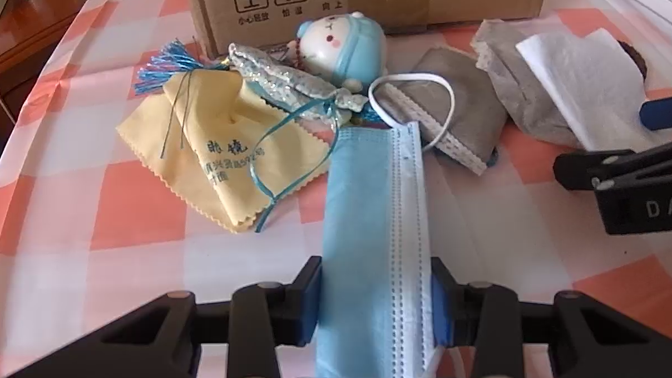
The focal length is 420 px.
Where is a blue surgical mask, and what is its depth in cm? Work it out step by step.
Location: (370, 217)
Edge pixels: (322, 256), (430, 251)
Apparent span = √((430 − 322)² + (256 − 251)²) = 108 px
True span ≈ 3.8 cm
Distance from the camera = focal length × true span ÷ apparent span = 420 × 3.8 ÷ 108 = 14.8 cm
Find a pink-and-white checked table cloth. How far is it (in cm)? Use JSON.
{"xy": [119, 240], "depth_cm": 17.3}
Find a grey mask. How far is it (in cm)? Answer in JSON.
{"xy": [443, 105], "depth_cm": 20.8}
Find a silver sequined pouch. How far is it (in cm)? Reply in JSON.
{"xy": [292, 78], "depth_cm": 19.2}
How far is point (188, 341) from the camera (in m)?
0.077
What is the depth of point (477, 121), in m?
0.209
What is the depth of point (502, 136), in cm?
22.0
